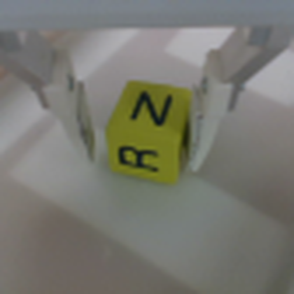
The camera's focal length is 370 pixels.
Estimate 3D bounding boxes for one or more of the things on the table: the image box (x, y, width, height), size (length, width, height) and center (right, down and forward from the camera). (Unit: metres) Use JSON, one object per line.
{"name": "yellow letter cube", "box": [105, 80, 87, 102], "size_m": [0.037, 0.036, 0.036], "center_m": [0.002, -0.006, 0.185]}

